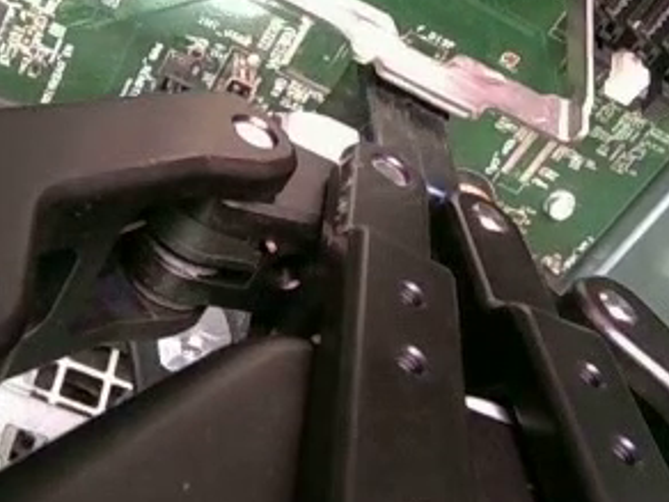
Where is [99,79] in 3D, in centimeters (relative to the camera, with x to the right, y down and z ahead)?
(-5.5, -4.1, 20.9)

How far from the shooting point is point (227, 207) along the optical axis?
0.11 metres

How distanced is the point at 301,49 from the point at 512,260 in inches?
3.91

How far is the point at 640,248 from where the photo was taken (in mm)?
231

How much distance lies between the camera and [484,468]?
8.9 centimetres

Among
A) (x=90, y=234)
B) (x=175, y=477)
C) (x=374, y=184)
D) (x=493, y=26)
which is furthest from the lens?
(x=493, y=26)

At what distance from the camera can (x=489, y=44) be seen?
8.11 inches

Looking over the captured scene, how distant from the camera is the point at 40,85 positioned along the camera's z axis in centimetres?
21.0

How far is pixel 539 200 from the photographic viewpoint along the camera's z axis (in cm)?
23.3

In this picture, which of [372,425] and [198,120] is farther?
[198,120]

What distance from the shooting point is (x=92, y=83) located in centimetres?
21.0

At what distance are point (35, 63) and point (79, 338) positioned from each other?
0.401 feet

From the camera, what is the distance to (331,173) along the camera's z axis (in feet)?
0.43

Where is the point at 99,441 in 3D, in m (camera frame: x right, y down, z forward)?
(-0.018, 0.014, 0.069)

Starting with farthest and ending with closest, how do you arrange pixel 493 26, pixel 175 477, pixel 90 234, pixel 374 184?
pixel 493 26
pixel 374 184
pixel 90 234
pixel 175 477

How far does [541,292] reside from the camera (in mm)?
120

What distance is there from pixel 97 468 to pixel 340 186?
59mm

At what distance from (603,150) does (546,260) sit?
35 mm

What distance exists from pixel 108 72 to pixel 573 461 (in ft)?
0.51

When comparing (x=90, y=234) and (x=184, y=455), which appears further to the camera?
(x=90, y=234)

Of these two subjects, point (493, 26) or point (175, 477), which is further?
point (493, 26)

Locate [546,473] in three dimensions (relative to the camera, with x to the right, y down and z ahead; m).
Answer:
(0.020, 0.021, 0.089)
